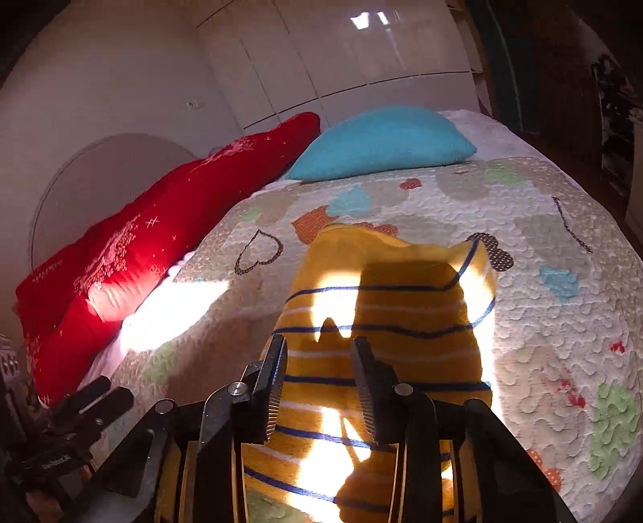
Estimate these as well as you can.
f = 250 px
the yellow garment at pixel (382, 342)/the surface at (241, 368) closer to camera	The yellow garment at pixel (382, 342).
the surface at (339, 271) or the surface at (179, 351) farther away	The surface at (179, 351).
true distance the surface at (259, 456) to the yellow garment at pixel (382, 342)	0.123 m.
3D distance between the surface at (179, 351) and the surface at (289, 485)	0.288 m.
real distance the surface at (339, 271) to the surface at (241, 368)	0.162 m.
